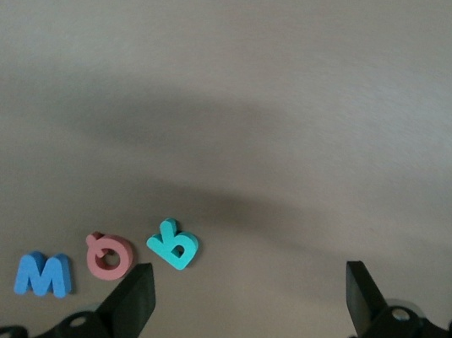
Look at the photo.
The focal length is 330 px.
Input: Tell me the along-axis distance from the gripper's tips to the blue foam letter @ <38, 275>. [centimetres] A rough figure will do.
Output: About 8 cm.
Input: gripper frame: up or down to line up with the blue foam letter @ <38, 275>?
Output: Down.
